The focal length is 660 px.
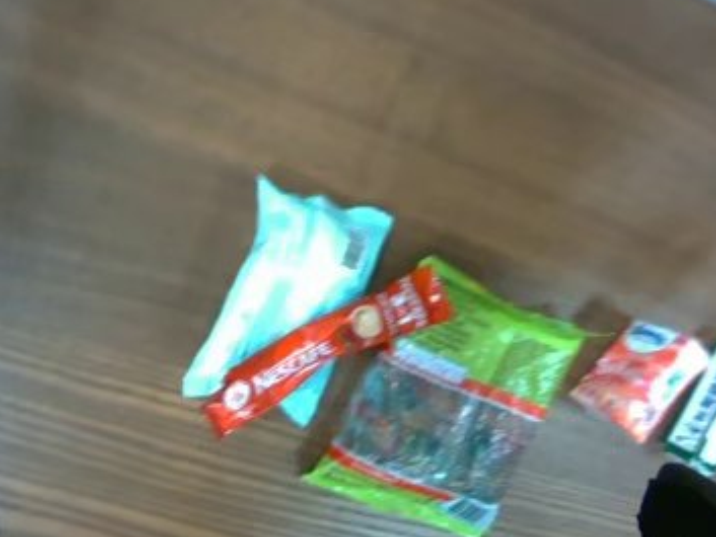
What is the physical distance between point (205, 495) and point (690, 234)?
377 mm

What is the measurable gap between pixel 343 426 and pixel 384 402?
0.029 meters

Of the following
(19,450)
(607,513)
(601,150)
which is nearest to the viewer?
(19,450)

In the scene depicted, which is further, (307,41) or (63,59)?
(307,41)

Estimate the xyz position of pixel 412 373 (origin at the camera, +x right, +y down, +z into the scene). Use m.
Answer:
(0.032, 0.063, 0.399)

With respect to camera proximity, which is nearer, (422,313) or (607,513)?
(422,313)

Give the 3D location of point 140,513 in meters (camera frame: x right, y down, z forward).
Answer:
(-0.129, 0.146, 0.382)

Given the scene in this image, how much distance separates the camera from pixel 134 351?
36.5cm

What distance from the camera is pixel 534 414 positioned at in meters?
0.439

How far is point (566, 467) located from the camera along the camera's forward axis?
480mm

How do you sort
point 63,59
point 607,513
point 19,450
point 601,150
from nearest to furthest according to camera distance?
point 63,59, point 19,450, point 601,150, point 607,513

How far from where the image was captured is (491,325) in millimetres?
404

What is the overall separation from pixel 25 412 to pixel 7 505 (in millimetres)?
56

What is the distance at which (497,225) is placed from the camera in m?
0.428

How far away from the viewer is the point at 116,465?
372 mm

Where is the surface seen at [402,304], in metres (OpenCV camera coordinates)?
(0.025, 0.021, 0.377)

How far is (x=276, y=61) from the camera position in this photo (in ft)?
1.195

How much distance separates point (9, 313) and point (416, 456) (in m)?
0.251

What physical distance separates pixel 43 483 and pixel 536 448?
32.1 centimetres

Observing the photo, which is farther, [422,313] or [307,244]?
[422,313]

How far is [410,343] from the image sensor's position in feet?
1.285

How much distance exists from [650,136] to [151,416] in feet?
1.215

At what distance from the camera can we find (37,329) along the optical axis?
1.133ft
